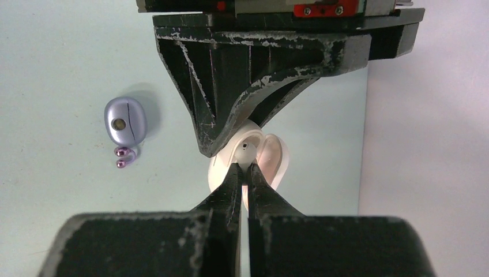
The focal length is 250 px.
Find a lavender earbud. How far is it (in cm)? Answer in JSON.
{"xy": [123, 152], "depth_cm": 32.5}
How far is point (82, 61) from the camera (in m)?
0.29
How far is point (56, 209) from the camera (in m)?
0.31
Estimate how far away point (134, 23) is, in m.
0.31
